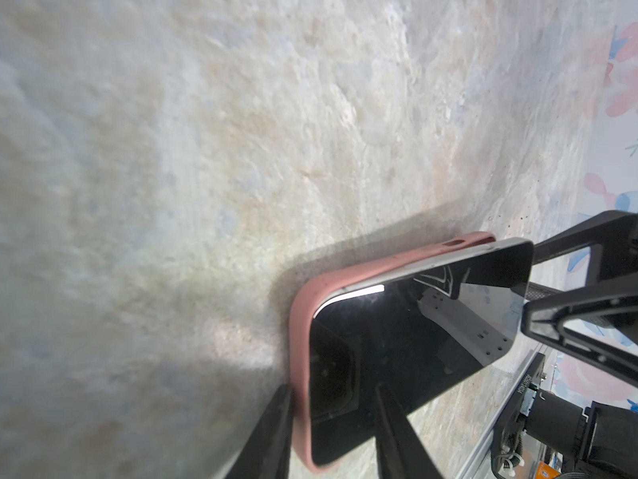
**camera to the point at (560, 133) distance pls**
29.2 cm or so.

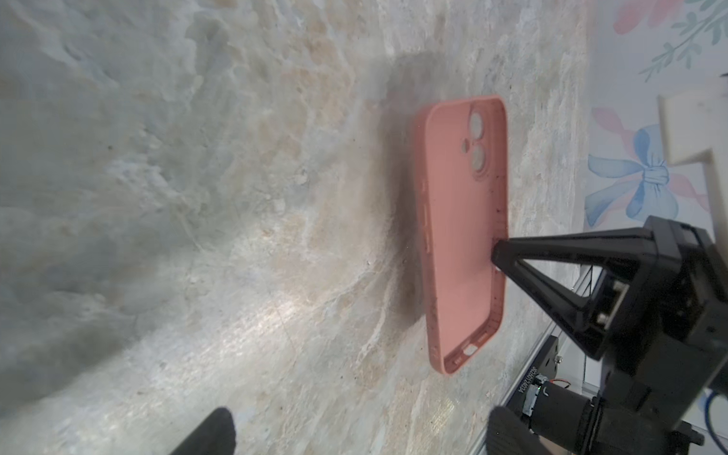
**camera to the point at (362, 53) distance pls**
16.6 cm or so.

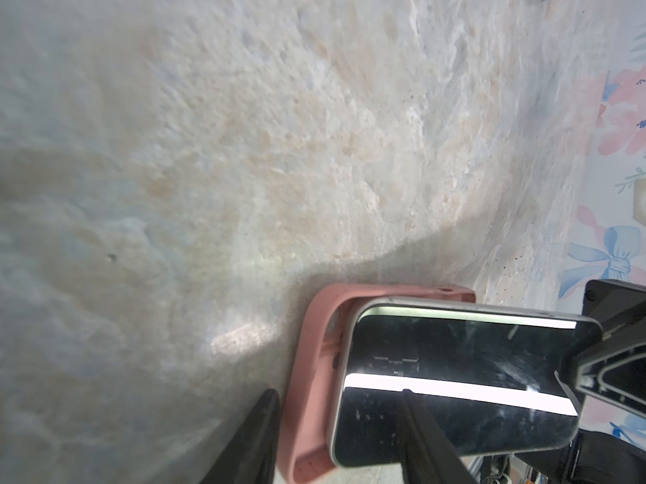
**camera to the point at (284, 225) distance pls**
8.8 cm or so.

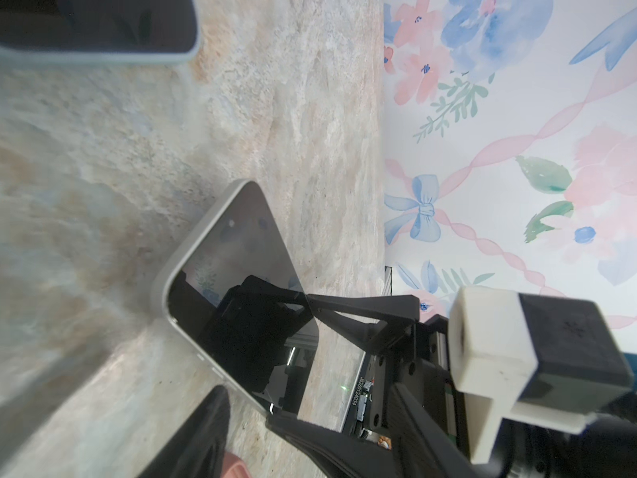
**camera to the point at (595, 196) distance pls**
44.8 cm or so.

